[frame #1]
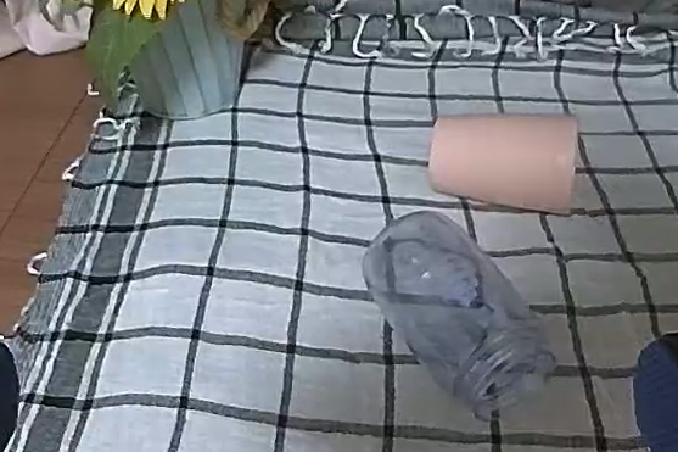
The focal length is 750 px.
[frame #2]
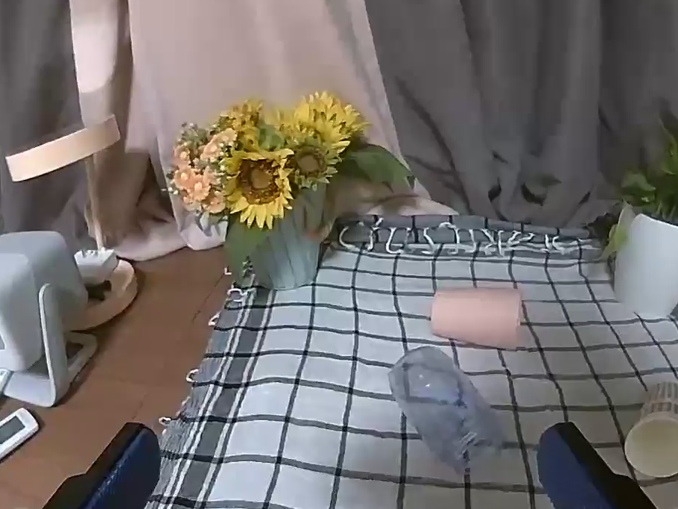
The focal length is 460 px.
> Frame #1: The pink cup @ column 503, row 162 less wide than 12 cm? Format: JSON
{"result": true}
